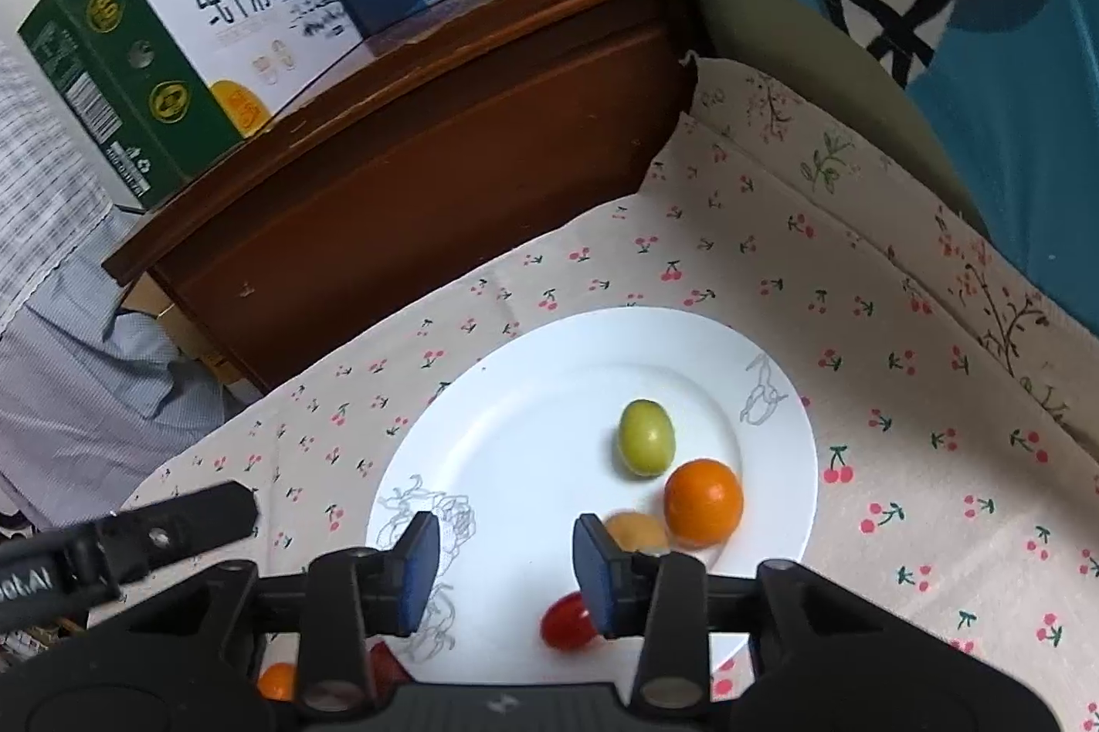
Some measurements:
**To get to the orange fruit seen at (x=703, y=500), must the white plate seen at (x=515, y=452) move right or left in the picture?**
right

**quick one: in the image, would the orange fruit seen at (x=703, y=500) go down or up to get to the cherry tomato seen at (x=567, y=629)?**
down

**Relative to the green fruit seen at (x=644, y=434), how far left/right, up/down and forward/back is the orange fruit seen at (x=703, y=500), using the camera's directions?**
right 12 mm; down 20 mm; back 41 mm

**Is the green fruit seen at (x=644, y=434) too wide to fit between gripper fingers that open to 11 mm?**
yes

